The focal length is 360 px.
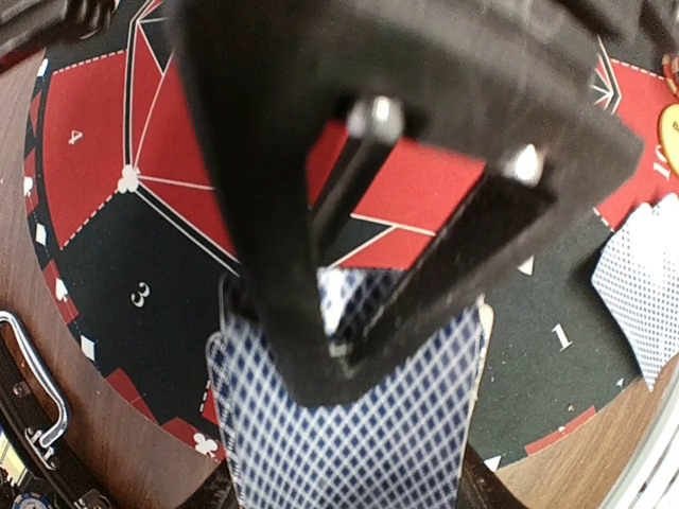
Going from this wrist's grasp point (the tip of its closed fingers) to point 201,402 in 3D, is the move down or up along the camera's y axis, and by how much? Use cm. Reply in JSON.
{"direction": "down", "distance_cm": 2.0}

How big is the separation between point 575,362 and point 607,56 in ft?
0.557

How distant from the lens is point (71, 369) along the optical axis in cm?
17.9

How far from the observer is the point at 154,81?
0.164 metres

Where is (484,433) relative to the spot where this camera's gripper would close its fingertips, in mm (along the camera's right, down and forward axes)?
(66, 32, 63)

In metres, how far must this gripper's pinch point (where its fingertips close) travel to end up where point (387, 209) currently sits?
0.100

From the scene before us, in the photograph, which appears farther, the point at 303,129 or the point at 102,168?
the point at 102,168

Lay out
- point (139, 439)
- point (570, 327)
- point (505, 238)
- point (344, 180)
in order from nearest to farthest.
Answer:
point (505, 238)
point (344, 180)
point (570, 327)
point (139, 439)

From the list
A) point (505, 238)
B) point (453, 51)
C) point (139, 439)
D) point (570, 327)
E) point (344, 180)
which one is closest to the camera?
point (453, 51)

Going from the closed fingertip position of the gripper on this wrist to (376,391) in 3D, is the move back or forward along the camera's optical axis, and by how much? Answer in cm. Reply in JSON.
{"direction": "back", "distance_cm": 2.9}

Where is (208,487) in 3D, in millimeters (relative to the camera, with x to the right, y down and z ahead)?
(-30, 47, 61)

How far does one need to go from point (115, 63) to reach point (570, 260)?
0.283 m

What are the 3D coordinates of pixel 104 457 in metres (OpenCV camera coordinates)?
(-0.168, 0.132, 0.180)

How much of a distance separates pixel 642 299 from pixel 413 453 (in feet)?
0.532

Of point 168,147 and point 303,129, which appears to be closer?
point 303,129

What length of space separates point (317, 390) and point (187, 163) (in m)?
0.147

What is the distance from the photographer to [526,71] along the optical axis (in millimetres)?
27

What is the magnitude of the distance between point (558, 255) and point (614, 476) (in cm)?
15.1

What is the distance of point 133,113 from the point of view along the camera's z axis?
0.545 ft

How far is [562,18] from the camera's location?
25 mm

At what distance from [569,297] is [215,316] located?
172 mm

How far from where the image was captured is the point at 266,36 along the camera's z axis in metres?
0.021

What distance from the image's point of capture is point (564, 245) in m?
0.150

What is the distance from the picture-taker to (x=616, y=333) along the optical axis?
14.8 centimetres

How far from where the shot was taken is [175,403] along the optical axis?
0.170 m

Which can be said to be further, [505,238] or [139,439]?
[139,439]

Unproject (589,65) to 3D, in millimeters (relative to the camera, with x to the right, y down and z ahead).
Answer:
(25, -21, 27)
